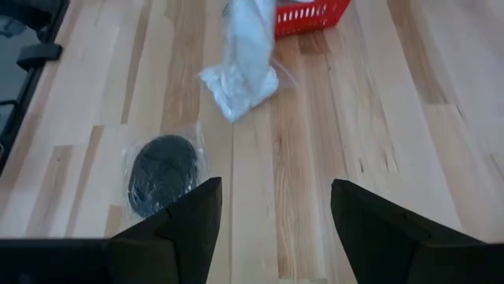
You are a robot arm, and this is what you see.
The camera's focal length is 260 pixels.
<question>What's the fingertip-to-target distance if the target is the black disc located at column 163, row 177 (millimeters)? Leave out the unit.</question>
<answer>198</answer>
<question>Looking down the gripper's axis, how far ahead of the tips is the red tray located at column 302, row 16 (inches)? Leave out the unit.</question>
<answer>10.1</answer>
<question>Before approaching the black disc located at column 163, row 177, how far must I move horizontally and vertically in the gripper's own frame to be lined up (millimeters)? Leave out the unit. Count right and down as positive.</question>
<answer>(-106, 76)</answer>
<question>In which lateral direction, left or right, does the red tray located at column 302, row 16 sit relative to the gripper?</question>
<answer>right</answer>
